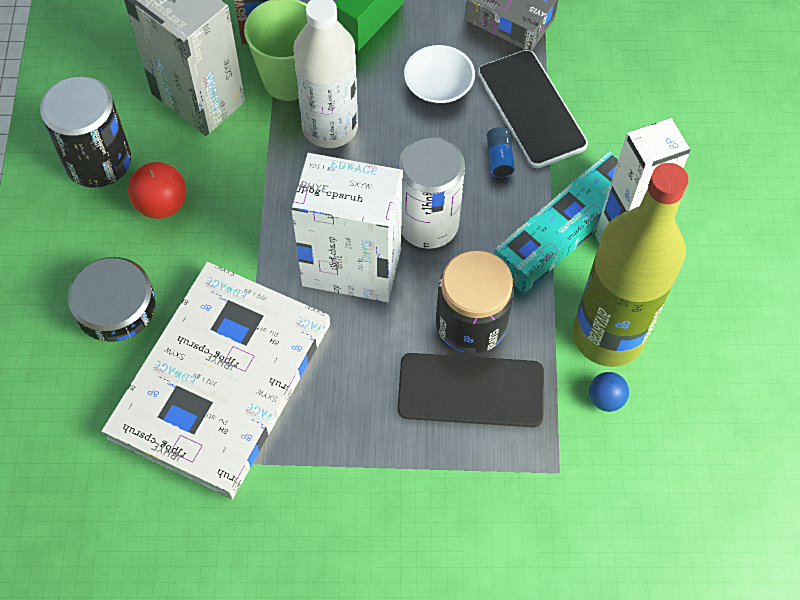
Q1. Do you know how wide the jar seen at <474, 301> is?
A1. Just about 7.2 cm.

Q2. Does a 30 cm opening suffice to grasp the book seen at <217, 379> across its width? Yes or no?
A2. Yes

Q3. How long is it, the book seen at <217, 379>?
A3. Estimated 20.9 cm.

